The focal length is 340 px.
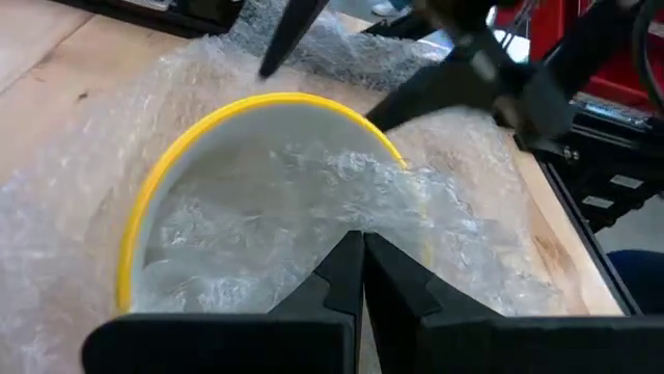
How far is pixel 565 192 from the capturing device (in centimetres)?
35.4

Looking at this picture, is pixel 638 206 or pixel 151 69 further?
pixel 638 206

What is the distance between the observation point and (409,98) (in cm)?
17.2

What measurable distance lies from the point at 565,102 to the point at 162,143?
25.3 centimetres

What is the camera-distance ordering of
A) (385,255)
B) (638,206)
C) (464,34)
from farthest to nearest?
(638,206) → (464,34) → (385,255)

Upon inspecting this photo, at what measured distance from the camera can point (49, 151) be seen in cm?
21.3

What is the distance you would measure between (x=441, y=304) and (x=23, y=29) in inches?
15.52

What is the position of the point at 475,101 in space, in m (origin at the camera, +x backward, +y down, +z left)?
(-0.166, -0.044, -0.070)

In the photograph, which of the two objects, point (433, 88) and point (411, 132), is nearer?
point (433, 88)

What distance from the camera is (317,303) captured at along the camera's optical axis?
0.06 meters

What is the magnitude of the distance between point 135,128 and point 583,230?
15.83 inches

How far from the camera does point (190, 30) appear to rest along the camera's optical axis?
1.128ft

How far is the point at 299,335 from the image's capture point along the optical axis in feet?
0.11

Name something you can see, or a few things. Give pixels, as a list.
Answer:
- mug [272, 224]

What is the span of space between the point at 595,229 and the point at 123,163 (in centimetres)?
62.6

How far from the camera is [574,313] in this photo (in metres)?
0.25

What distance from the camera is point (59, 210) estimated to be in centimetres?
19.1

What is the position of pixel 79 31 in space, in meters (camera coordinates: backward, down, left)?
(-0.306, -0.145, 0.235)
